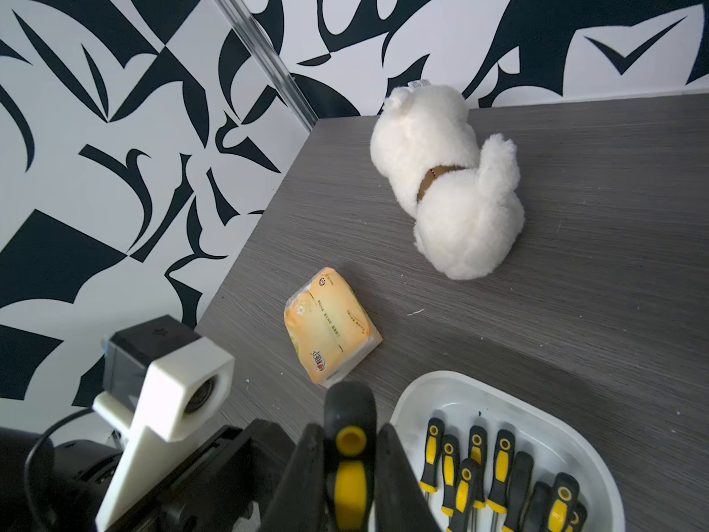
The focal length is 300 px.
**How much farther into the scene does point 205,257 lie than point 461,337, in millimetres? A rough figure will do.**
318 mm.

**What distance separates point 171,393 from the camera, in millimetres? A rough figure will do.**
119 mm.

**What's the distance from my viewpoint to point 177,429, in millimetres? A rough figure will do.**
127 mm.

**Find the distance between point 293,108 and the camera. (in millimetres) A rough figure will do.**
731 mm.

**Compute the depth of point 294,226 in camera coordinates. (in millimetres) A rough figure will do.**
598 mm.

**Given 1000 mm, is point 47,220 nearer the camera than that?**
Yes.

